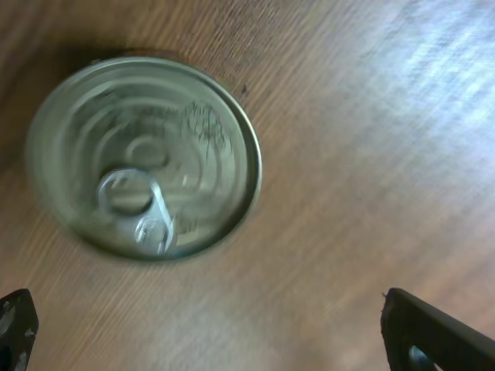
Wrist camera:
width of the can located at (144,149)	7.4 centimeters
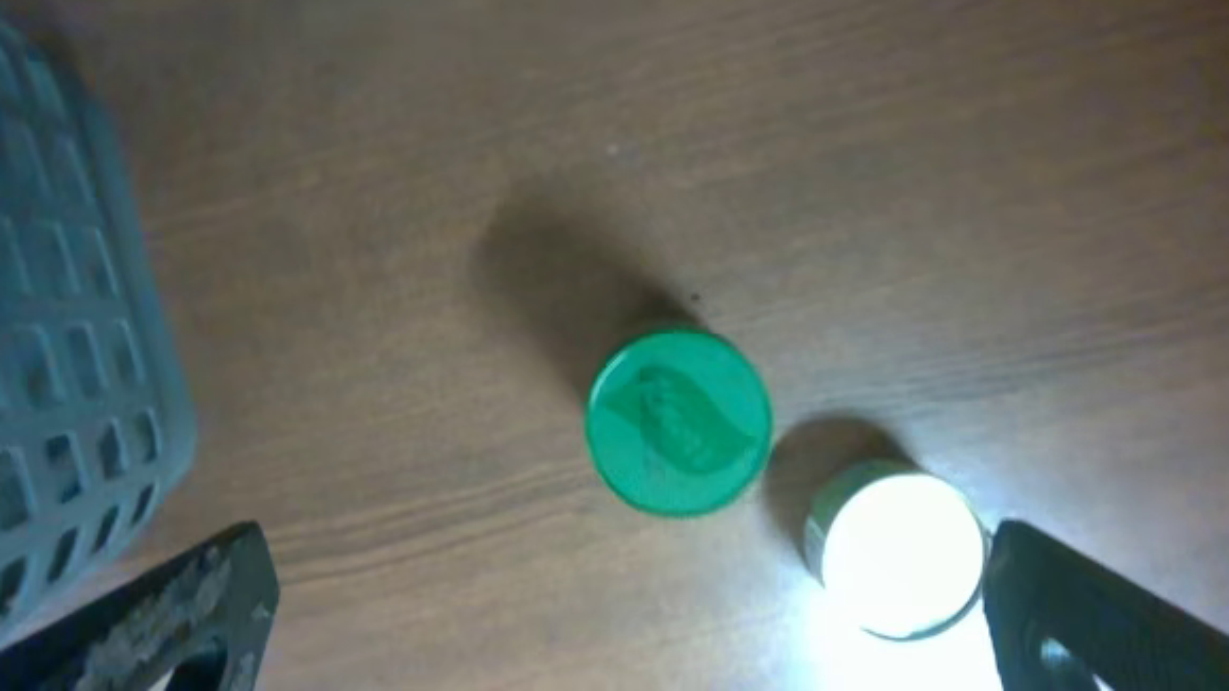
width of the green-lidded jar located at (679,407)	6.4 centimeters
